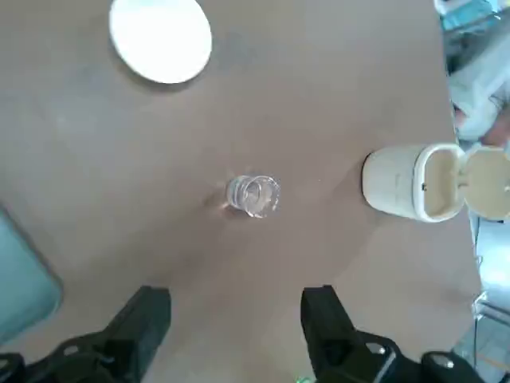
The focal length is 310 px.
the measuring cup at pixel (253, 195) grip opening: 6.3 centimetres
